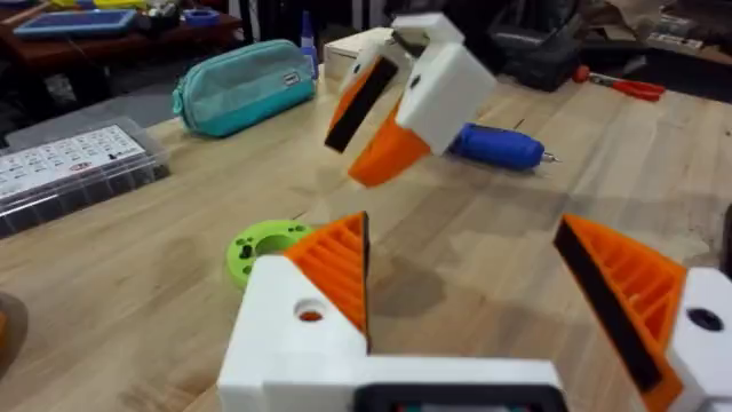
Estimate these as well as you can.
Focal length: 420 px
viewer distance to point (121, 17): 135.0 cm.
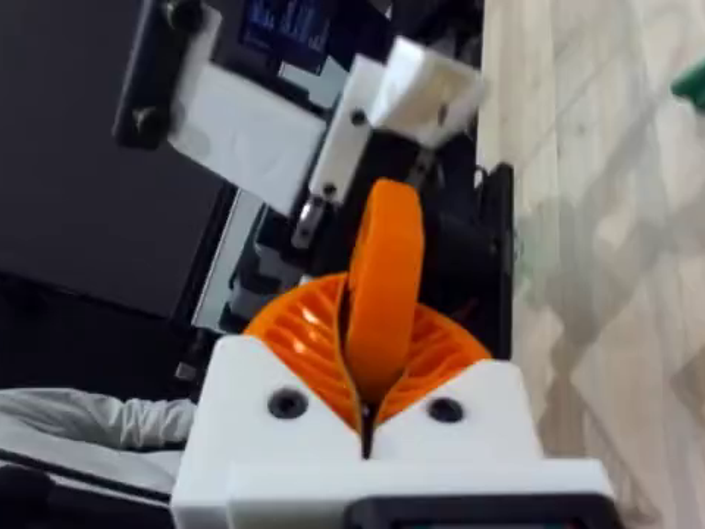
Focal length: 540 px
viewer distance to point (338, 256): 30.0 cm.
